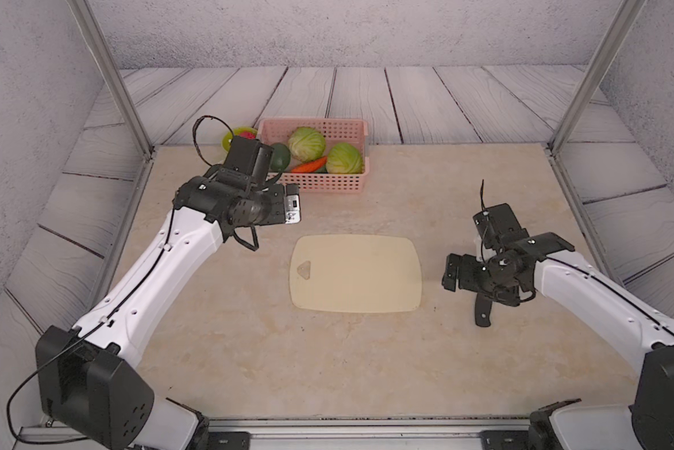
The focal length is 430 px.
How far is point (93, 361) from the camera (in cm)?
45.5
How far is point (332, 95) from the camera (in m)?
1.142
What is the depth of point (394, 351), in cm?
86.7
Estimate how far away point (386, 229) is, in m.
1.059
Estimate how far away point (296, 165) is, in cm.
116.6
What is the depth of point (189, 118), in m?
1.201
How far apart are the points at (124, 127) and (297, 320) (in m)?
0.707
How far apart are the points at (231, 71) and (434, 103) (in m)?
0.535
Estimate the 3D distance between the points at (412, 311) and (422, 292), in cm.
5.0
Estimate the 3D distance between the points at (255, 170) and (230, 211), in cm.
9.3
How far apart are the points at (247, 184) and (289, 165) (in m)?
0.568
